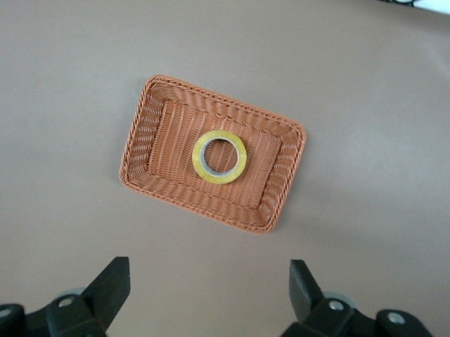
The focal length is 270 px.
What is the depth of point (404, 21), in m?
0.568
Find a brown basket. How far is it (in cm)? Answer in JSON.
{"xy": [177, 111], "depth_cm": 60.4}
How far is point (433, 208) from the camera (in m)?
0.612
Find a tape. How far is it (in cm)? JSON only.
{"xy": [214, 177], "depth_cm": 57.0}
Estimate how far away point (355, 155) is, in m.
0.604
